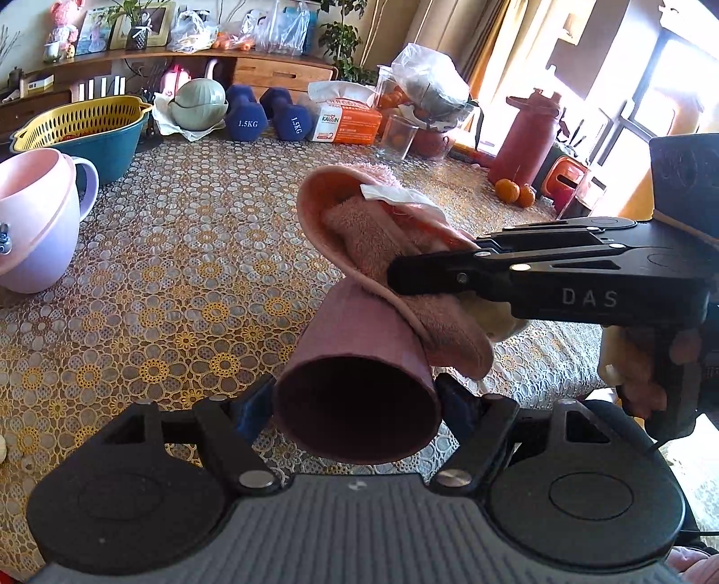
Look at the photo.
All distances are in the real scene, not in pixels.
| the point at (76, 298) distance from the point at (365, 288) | 22.6 centimetres |
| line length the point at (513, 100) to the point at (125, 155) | 70.7 centimetres |
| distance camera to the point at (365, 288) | 16.6 centimetres |
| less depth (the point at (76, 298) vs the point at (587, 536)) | The point at (587, 536) |
